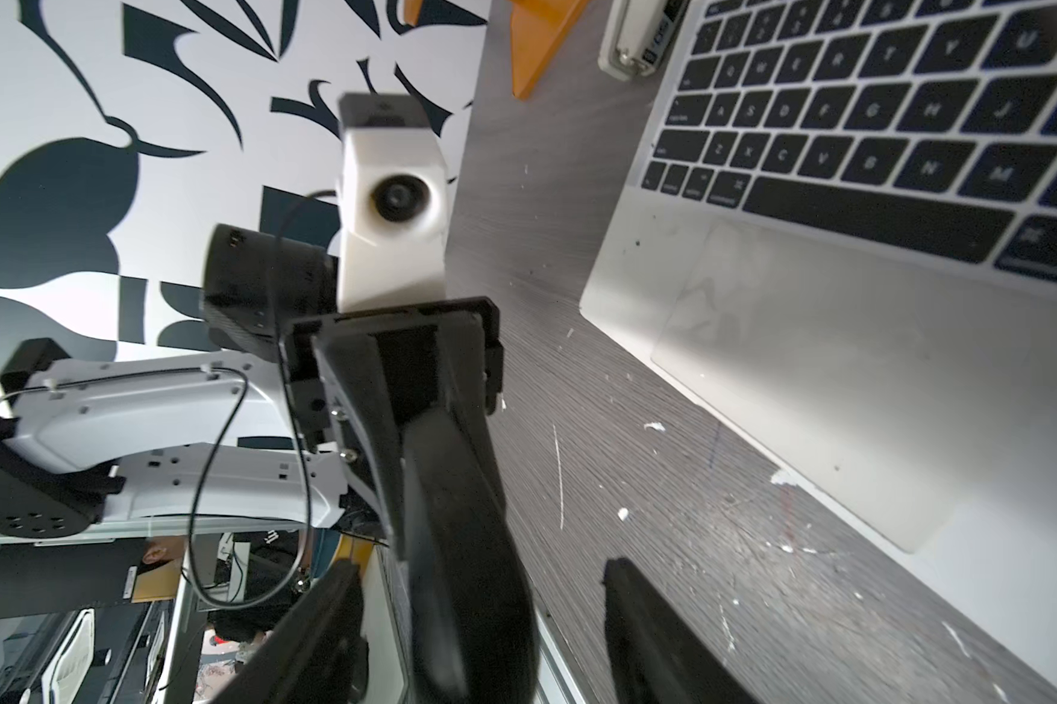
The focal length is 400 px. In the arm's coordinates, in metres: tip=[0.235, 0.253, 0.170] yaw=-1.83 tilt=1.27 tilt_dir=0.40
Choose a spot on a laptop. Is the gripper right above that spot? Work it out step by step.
Laptop: pixel (841, 265)
Spot straight below the gripper: (845, 559)
Offset right in the picture ≈ 0.033 m
Offset up in the picture ≈ 0.106 m
Picture right, in the arm's axes = (cos(yaw), sin(yaw)) = (cos(-1.83), sin(-1.83)) = (-0.256, -0.967)
Picture up, in the arm's axes = (-sin(yaw), cos(yaw)) = (0.967, -0.256)
Move = offset right × picture right + offset up × picture up = 0.033 × (-0.256, -0.967) + 0.106 × (0.967, -0.256) = (0.094, -0.059) m
Goal = tip + move = (0.235, 0.253) + (0.094, -0.059) = (0.329, 0.194) m
Distance to move = √(0.094² + (-0.059)²) = 0.111 m
Lined up (within 0.02 m)? 0.111 ≥ 0.02, so no
